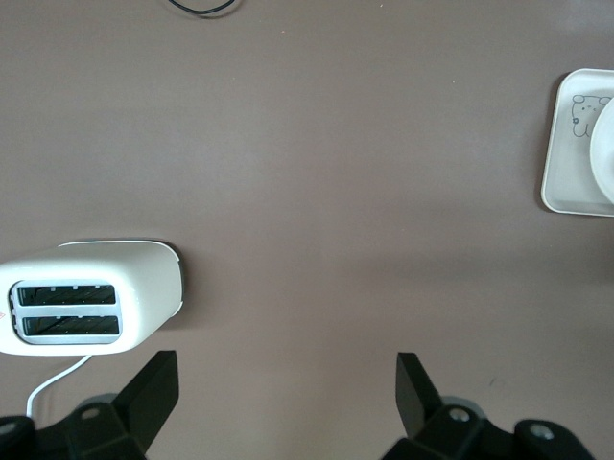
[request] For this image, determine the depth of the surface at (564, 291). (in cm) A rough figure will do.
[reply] It's roughly 62 centimeters from the lens.
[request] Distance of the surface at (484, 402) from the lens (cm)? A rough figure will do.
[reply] Roughly 65 centimeters.
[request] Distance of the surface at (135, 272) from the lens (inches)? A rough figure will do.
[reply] Its depth is about 19 inches.
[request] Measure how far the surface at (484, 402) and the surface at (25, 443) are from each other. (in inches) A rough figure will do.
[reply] Estimated: 28 inches.
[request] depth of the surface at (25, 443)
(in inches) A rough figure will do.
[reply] Around 4 inches.
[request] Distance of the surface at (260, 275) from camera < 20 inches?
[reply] No.
